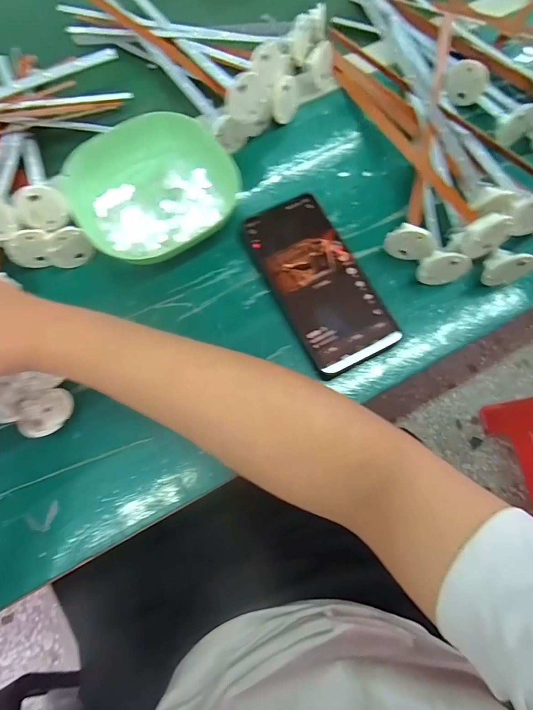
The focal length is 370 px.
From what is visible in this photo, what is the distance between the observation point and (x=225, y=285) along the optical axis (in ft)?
1.072

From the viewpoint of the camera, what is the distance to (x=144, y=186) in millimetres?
353

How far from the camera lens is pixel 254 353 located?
1.015 feet

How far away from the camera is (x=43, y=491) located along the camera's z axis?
0.279 metres

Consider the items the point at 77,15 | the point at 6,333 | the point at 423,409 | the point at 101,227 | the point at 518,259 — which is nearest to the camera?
the point at 6,333

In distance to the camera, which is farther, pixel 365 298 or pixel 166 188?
pixel 166 188

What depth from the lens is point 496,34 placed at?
0.395m

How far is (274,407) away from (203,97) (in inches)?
13.28

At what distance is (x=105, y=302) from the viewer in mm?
320

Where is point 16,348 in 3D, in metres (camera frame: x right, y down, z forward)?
(-0.129, -0.003, 0.188)

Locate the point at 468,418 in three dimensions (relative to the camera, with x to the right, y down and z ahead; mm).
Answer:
(566, 176, 1025)

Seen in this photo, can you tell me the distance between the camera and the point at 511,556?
0.576 feet

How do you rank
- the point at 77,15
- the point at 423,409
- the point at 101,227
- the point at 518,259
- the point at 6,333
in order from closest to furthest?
the point at 6,333 → the point at 518,259 → the point at 101,227 → the point at 77,15 → the point at 423,409

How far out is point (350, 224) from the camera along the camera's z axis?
0.344 meters

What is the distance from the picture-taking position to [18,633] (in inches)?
35.76

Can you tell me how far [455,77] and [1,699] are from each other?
795mm

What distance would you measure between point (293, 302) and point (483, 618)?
0.231 m

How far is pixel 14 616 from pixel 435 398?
48.80 inches

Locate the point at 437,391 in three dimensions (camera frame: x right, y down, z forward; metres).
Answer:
(0.494, 0.104, 1.058)

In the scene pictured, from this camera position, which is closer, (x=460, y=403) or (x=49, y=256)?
(x=49, y=256)

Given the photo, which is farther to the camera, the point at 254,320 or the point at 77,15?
the point at 77,15

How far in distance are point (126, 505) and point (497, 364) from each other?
1132 mm

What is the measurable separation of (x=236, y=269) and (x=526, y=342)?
1.122 metres
